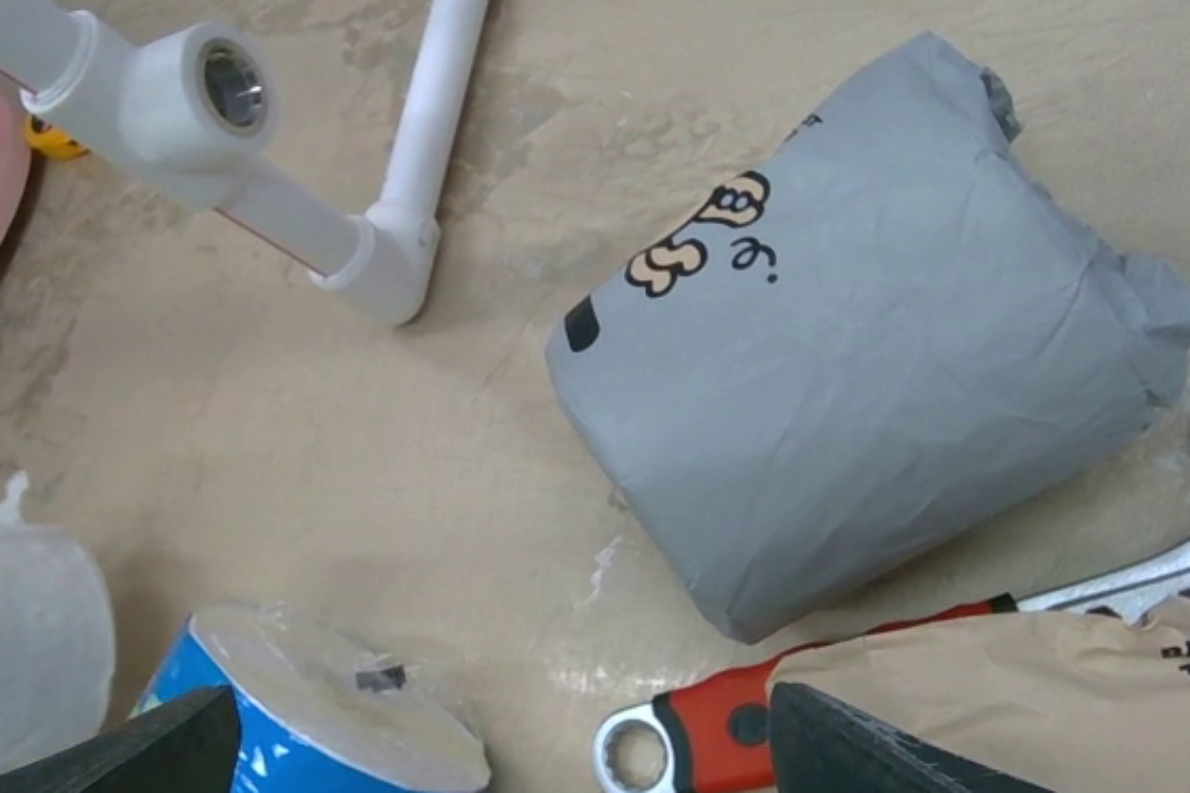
Query: To pick up the grey-wrapped paper towel roll at 883,346, how wide is it across? Measure in meters. Answer in JSON.
Result: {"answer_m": 0.114}
Query: Which is further into the scene, the blue printed roll at 359,775 or the grey-wrapped paper towel roll at 883,346? Answer in JSON.
Result: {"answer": "blue printed roll"}
